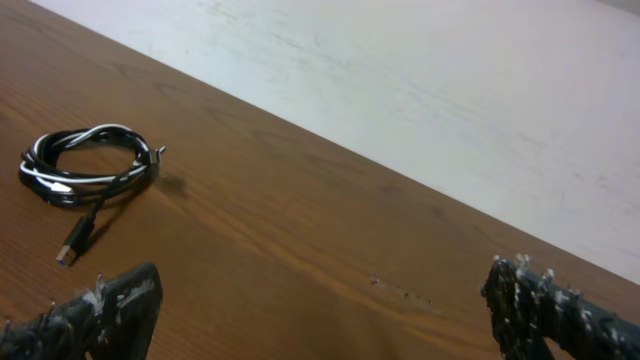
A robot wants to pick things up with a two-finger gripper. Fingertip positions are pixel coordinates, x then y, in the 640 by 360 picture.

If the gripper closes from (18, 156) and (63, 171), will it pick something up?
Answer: Yes

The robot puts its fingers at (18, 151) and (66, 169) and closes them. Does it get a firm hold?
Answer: Yes

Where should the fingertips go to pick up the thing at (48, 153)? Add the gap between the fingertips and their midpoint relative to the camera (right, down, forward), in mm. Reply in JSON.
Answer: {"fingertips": [[108, 162], [176, 177]], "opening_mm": 73, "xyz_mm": [-199, -10, 369]}

